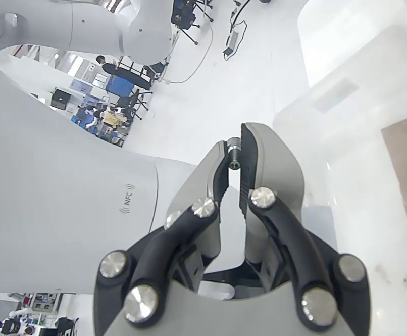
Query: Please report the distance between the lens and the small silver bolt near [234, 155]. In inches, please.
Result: I'd say 4.6 inches.
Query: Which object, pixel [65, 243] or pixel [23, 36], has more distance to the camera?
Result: I'd go with pixel [23, 36].
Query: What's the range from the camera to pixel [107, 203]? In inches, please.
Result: The camera is 12.7 inches from pixel [107, 203].
